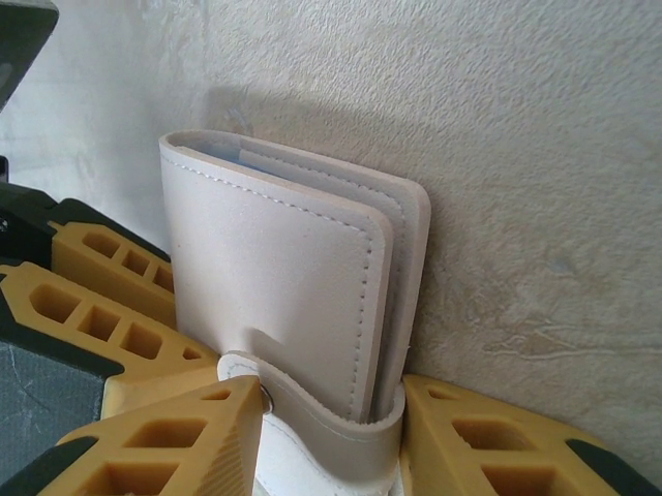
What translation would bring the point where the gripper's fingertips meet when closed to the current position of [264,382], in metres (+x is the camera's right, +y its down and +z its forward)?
(-0.016, -0.001, 0.004)

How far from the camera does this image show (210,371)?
0.117 metres

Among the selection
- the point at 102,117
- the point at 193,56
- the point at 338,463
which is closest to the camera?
the point at 338,463

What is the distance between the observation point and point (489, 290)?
0.233ft

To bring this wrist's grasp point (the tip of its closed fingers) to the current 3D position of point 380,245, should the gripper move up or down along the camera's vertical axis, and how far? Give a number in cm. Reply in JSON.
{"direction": "up", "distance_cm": 3.4}

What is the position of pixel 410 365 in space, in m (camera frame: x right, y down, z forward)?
(0.018, 0.026, 0.089)

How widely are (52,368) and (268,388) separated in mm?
48

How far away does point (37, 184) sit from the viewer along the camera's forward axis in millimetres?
314

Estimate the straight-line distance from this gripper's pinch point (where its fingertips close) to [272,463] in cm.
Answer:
3.6

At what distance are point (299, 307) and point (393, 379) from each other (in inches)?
0.97

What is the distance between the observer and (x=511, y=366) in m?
0.072

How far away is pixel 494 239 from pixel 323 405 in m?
0.051

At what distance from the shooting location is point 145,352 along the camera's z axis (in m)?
0.115

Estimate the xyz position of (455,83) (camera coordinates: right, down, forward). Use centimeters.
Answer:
(2.1, -2.6, 6.6)

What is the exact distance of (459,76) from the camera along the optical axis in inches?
2.56

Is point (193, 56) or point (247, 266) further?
point (193, 56)

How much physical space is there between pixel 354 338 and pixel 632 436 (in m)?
0.046

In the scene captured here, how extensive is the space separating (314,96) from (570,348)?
0.223 feet

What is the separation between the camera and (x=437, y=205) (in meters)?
0.074

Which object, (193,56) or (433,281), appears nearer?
(433,281)

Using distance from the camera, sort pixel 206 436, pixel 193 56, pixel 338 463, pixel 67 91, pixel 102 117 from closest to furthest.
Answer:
1. pixel 206 436
2. pixel 338 463
3. pixel 193 56
4. pixel 102 117
5. pixel 67 91

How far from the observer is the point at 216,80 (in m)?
0.111

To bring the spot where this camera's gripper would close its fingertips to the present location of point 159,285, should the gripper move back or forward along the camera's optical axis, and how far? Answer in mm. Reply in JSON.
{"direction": "forward", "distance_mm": 47}

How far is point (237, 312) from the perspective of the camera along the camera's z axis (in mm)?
102

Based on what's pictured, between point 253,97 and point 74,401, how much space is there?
0.084 metres

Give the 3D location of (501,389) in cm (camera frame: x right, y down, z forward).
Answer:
(3.2, 2.7, 7.5)
